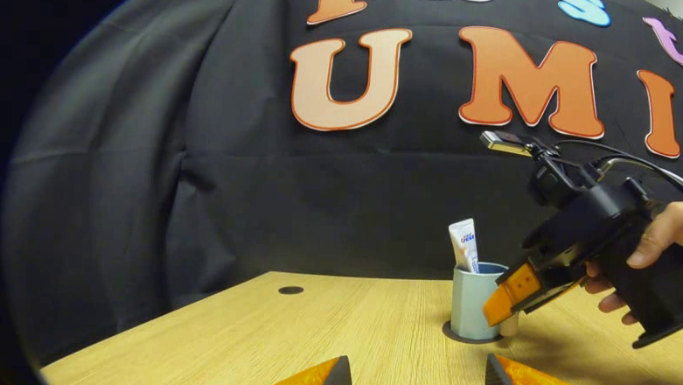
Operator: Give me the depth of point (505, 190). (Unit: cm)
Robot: 55
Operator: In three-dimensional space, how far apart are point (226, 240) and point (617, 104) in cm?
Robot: 113
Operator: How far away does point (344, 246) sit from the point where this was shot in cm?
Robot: 67
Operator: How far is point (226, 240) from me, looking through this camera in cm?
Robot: 73
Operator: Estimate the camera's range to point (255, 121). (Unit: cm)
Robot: 74
